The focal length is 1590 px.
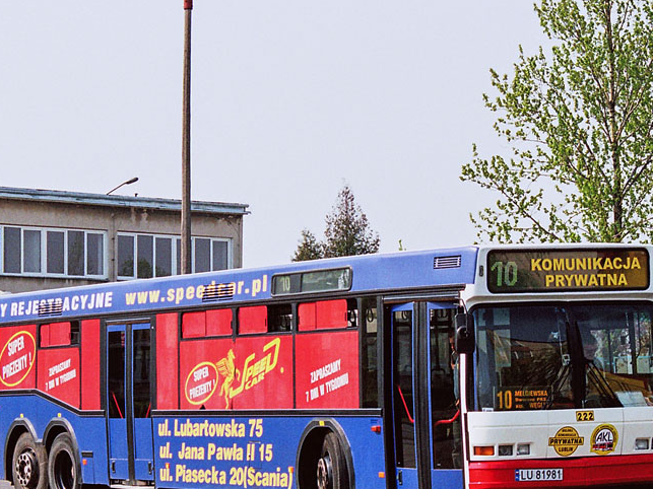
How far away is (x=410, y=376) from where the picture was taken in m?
15.9

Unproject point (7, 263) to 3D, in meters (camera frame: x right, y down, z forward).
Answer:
(-10.54, 0.62, 52.28)

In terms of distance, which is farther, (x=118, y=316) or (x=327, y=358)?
(x=118, y=316)

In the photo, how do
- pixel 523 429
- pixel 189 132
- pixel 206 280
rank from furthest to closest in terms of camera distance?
pixel 189 132
pixel 206 280
pixel 523 429

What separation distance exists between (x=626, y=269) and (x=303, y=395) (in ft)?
12.4

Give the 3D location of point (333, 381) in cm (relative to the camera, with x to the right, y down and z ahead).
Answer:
(7, 145, 1680)

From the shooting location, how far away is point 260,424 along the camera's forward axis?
1786 cm

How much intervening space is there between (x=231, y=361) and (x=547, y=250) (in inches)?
176

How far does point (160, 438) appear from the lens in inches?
764

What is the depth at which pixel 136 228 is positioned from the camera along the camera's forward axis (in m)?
55.4

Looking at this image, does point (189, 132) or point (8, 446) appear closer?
point (8, 446)

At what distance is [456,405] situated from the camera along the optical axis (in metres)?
15.3

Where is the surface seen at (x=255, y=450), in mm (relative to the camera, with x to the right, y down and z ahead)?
(-803, 2333, 17938)

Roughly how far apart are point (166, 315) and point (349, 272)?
3.62 meters

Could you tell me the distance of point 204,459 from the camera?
1874 centimetres

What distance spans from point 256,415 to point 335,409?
1508mm

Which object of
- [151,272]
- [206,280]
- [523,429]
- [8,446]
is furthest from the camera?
[151,272]

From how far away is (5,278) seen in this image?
52.2 meters

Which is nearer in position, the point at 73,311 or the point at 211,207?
the point at 73,311

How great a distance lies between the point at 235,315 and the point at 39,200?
117 ft

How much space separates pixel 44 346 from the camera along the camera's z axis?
21.7 m

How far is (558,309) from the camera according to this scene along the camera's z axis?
1554 cm

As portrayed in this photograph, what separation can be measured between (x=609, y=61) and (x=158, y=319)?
2820 centimetres
